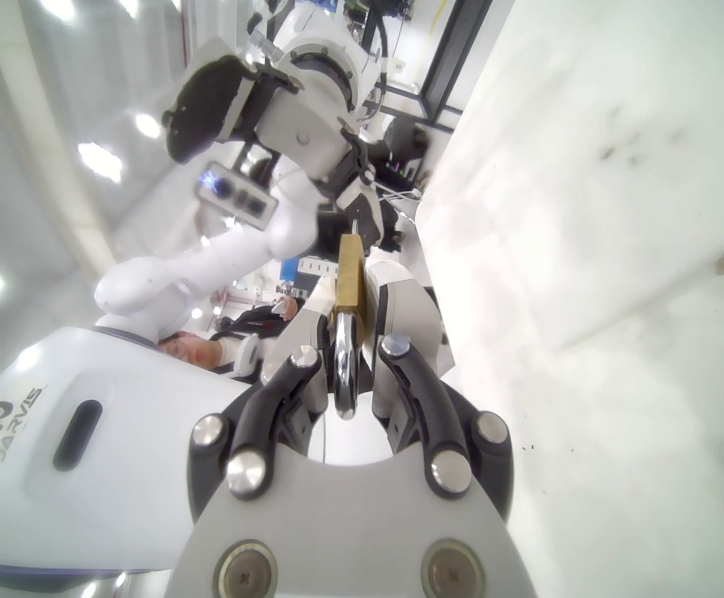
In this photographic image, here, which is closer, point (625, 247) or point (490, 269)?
point (625, 247)

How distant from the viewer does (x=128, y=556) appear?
23.7 centimetres

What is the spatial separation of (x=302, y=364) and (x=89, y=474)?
33.0 centimetres

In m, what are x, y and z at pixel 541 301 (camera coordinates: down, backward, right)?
(0.012, -0.233, 0.158)

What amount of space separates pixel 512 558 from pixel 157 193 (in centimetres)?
559.2

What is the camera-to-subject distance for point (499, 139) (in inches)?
12.93

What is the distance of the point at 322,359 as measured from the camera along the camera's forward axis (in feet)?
0.28

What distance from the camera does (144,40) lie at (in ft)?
10.73

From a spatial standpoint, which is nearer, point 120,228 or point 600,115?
point 600,115

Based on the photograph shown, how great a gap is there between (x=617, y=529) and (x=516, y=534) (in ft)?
0.30

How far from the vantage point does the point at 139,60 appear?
130.82 inches

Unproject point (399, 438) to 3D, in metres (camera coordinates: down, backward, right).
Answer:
(0.046, -0.083, 0.012)

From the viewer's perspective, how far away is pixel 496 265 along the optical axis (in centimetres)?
29.8

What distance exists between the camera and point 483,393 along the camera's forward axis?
0.28 m

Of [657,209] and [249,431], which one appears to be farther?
[657,209]

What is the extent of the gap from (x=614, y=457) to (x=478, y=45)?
132.6 cm

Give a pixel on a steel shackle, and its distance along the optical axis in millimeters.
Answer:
(344, 361), 93 millimeters

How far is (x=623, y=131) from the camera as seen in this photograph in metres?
0.18
